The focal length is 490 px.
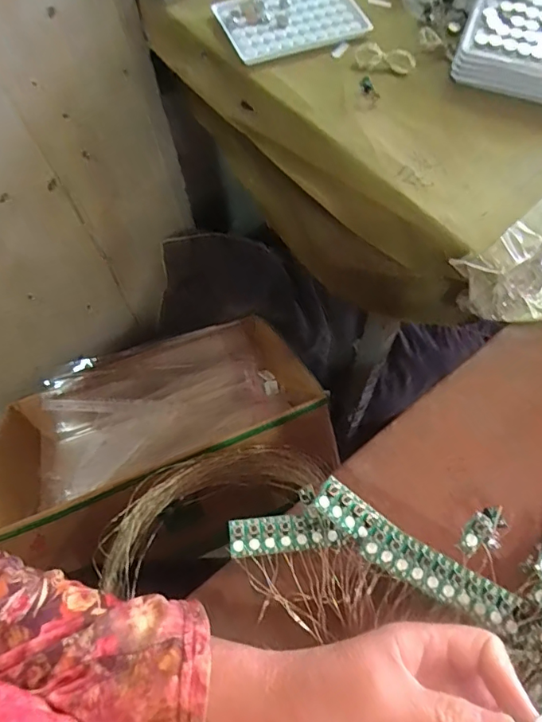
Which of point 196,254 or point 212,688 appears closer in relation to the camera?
point 212,688

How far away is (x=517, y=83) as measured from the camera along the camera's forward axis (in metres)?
0.431

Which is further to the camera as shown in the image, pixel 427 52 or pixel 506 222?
pixel 427 52

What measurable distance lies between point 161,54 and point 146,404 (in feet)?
1.658

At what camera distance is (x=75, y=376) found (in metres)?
0.802

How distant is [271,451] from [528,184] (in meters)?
0.375

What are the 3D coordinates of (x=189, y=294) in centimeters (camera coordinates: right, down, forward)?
(-13.5, -10.8, 81.7)

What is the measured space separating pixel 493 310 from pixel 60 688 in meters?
0.366

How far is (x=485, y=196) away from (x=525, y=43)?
15.8 centimetres

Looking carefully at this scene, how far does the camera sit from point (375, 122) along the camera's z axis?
435 mm

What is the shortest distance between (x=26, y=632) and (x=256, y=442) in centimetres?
35.2

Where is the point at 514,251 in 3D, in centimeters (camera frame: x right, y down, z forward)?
(17.7, -7.9, 35.6)

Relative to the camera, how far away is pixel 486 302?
1.215ft

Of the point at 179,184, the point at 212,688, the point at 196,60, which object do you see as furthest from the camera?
the point at 179,184

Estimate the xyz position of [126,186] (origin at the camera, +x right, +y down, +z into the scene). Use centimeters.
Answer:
(-19.9, -23.9, 69.0)

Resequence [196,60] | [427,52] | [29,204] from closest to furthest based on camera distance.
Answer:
1. [427,52]
2. [196,60]
3. [29,204]

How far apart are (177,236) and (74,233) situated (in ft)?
0.582

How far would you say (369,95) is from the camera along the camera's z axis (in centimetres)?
44.2

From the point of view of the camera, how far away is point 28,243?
24.76 inches

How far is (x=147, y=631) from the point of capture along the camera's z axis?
0.258m

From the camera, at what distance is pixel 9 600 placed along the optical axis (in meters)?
0.261

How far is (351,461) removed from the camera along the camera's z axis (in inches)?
13.03

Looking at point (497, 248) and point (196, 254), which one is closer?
point (497, 248)
